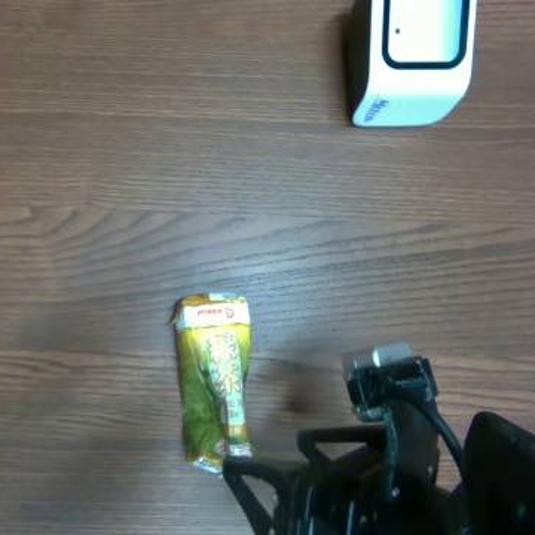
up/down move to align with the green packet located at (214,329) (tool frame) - 5 inches down
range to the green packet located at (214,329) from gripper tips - 11 inches
